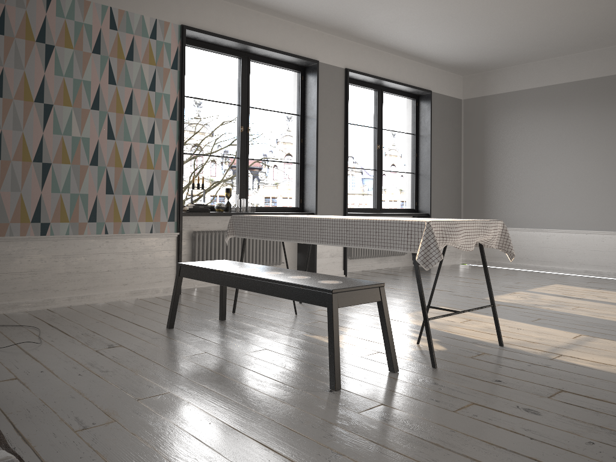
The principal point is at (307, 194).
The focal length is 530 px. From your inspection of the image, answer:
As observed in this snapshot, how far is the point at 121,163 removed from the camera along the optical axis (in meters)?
4.80

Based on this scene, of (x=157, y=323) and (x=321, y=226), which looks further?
(x=157, y=323)

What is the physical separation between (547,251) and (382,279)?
269 centimetres

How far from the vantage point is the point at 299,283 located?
2.73 meters

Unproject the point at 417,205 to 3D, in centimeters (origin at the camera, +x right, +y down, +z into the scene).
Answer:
(165, 16, 804)

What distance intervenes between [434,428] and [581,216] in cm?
603

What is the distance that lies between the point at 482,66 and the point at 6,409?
7476 millimetres

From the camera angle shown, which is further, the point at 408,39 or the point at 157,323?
the point at 408,39

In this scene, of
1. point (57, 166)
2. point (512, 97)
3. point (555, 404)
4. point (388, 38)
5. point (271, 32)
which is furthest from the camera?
point (512, 97)

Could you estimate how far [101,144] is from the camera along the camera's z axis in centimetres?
468

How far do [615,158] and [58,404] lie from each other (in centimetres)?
694

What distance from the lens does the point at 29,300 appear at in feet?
14.0

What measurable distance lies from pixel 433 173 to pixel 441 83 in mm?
1413

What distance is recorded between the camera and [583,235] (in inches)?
280

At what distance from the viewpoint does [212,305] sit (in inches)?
180

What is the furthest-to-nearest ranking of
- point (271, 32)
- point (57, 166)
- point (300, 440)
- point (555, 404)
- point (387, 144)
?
point (387, 144) > point (271, 32) > point (57, 166) > point (555, 404) > point (300, 440)

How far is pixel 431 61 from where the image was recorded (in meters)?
7.70

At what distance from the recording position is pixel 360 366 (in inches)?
113

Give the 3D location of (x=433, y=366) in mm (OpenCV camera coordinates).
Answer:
(668, 916, 2833)

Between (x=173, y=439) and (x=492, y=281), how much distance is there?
5.21 meters

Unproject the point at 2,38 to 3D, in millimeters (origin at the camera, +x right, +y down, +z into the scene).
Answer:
(-2396, -1223, 4178)

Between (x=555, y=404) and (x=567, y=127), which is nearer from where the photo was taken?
(x=555, y=404)

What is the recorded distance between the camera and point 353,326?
381 cm
